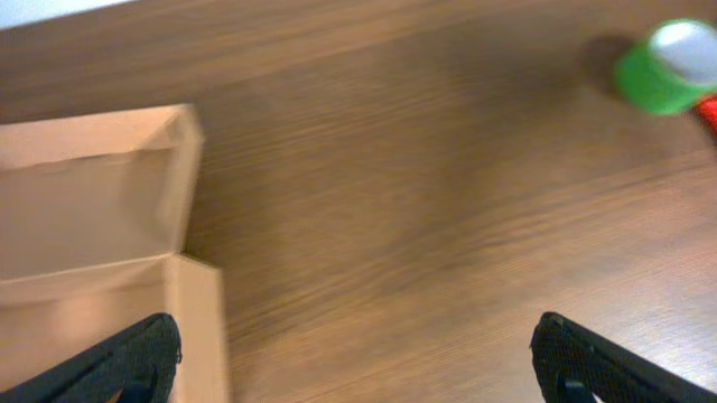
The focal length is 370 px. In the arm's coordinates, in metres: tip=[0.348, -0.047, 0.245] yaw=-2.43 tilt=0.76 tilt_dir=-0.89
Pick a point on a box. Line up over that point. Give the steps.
Box: pixel (98, 169)
Where the gripper would land: (349, 321)
Error right in the picture ≈ -0.262 m
Error up in the picture ≈ 0.145 m
Picture right, in the arm's axes = (cos(yaw), sin(yaw)) = (cos(-2.43), sin(-2.43)) = (-0.757, -0.653)
Picture up, in the arm's axes = (-sin(yaw), cos(yaw)) = (0.653, -0.757)
Move = error right × picture right + error up × picture up = -0.262 × (-0.757, -0.653) + 0.145 × (0.653, -0.757) = (0.293, 0.061) m
Goal = tip + move = (0.348, -0.047) + (0.293, 0.061) = (0.641, 0.014) m
Distance to move = √(0.293² + 0.061²) = 0.299 m
Lined up already (within 0.02 m)? 0.299 ≥ 0.02, so no
